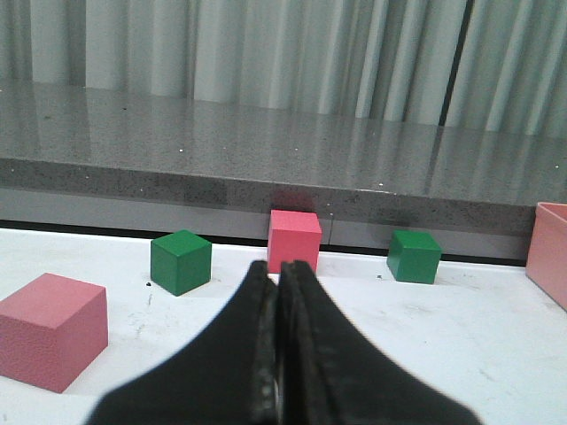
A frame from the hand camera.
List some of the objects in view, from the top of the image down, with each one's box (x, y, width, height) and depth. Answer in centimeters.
- pink box: [526, 203, 41, 106]; 54.8 cm
- pink block: [268, 210, 54, 63]; 51.0 cm
- green block: [151, 230, 61, 66]; 44.8 cm
- green block: [387, 230, 54, 53]; 53.2 cm
- pink block: [0, 274, 108, 119]; 30.7 cm

